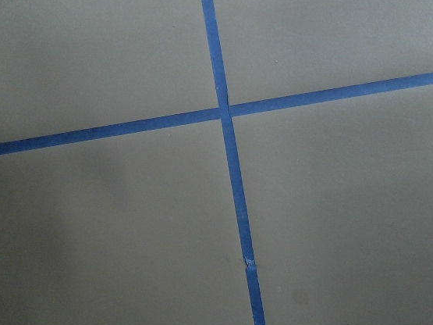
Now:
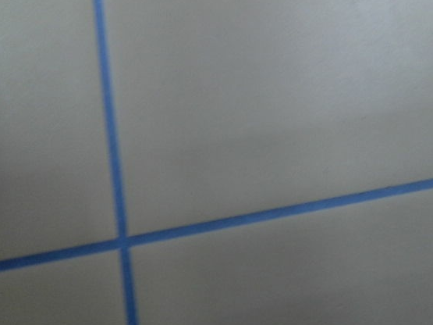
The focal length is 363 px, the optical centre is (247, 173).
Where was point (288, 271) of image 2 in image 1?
[403, 149]
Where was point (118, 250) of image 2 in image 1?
[219, 119]
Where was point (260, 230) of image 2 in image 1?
[376, 102]
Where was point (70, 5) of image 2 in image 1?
out of view
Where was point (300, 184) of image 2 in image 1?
[427, 51]
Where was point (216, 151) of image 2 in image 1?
[329, 7]
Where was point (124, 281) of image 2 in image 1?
[227, 152]
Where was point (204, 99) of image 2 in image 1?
out of view
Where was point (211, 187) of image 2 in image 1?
[322, 52]
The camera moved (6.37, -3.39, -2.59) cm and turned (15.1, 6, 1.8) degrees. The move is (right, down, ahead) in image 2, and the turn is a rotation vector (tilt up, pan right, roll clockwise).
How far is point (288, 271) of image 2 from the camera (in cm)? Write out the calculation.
Same point in image 1: (403, 149)
Lens distortion: small
Without the rotation = (403, 149) rotated by (-15.1, -6, -1.8) degrees = (362, 241)
Parallax in x = 362 − 288 = 74 px
Pixels from centre = 362 − 247 = 115 px
Depth = (focal length × move right − pixels from centre × move ahead) / parallax = (363 × 6.37 − 115 × (-2.59)) / 74 = (2312.31 − (-297.85)) / 74 = 2610.16 / 74 = 35.3 cm
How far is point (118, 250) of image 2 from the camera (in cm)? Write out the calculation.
Same point in image 1: (219, 119)
Lens distortion: small
Without the rotation = (219, 119) rotated by (-15.1, -6, -1.8) degrees = (180, 217)
Parallax in x = 180 − 118 = 62 px
Pixels from centre = 180 − 247 = -67 px
Depth = (focal length × move right − pixels from centre × move ahead) / parallax = (363 × 6.37 − (-67) × (-2.59)) / 62 = (2312.31 − 173.53) / 62 = 2138.78 / 62 = 34.5 cm
